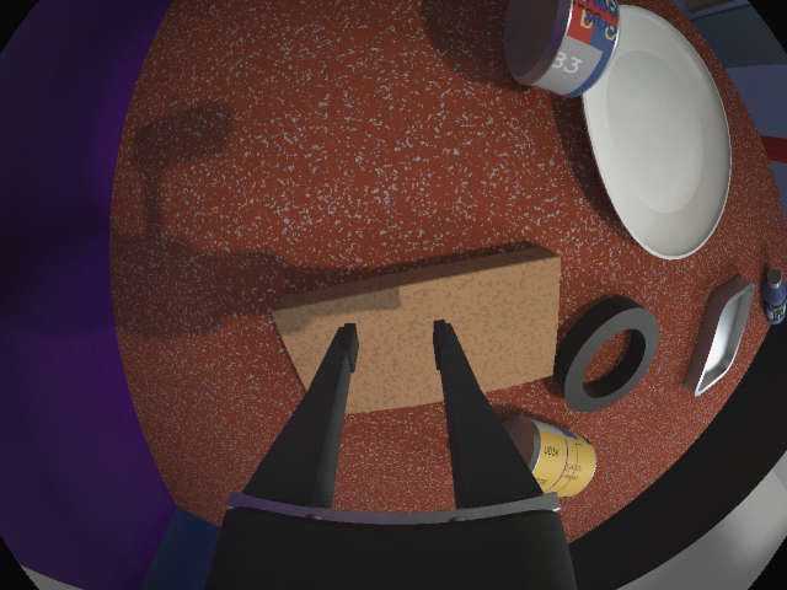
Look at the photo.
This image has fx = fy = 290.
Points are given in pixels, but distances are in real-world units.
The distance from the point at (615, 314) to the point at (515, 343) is 4 inches.
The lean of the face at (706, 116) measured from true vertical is 70°.
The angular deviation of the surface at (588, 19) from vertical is 67°.
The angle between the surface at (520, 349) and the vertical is 90°.
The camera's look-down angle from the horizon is 67°.
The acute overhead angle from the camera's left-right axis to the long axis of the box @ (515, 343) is 12°.
